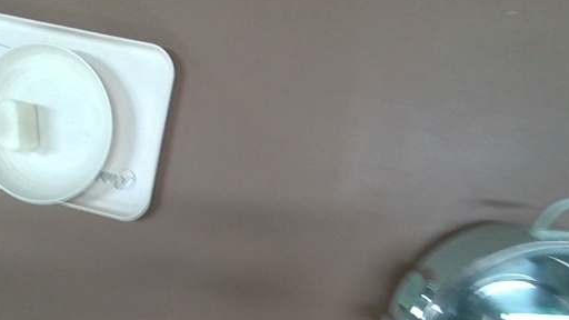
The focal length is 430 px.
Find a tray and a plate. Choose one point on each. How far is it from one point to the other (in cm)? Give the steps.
Tray: pixel (136, 70), depth ≈ 52.5 cm
Plate: pixel (43, 76), depth ≈ 54.7 cm
Gap across the image ≈ 12.6 cm
Depth gap = 54.7 - 52.5 = 2.2 cm
Total distance = sqrt(gap across the image^2 + depth gap^2) = sqrt(12.6^2 + 2.2^2) = 12.8 cm
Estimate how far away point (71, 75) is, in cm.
54.0
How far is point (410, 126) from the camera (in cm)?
48.8
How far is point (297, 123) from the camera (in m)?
0.508
